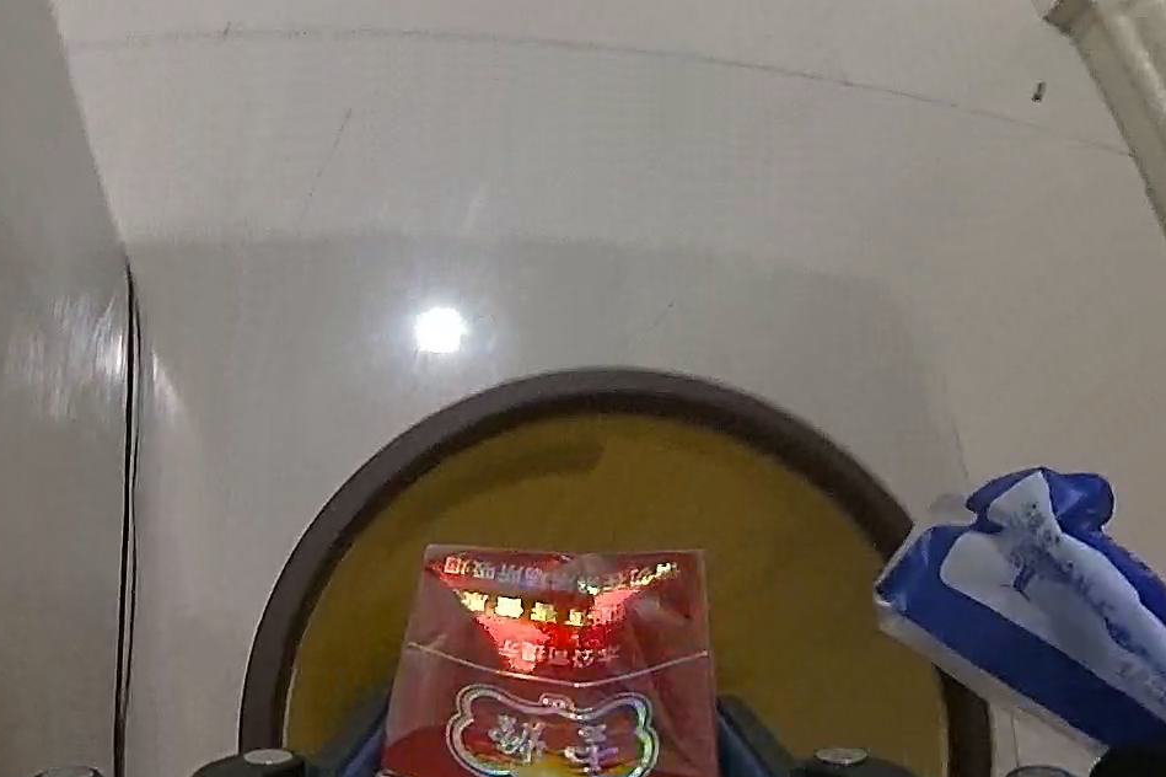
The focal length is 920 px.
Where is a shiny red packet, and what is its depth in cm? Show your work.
Location: (554, 685)
Edges: (394, 684), (715, 692)
Size in the image = sqrt((715 - 394)**2 + (692 - 684)**2) = 321 px
Real size ~ 4.5 cm
Depth = focal length * real size / size in the image = 920 * 4.5 / 321 = 12.9 cm
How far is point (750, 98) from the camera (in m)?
0.719
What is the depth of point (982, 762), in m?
0.284
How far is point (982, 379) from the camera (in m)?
0.673
